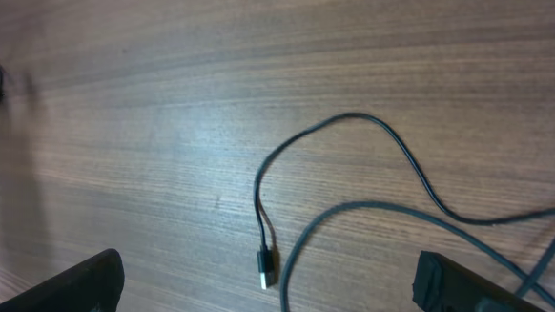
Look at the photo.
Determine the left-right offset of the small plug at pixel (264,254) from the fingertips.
0.3 inches to the left.
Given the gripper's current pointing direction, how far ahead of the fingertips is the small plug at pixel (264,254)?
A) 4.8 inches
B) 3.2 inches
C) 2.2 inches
A
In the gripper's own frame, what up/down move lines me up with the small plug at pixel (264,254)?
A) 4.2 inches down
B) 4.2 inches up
A
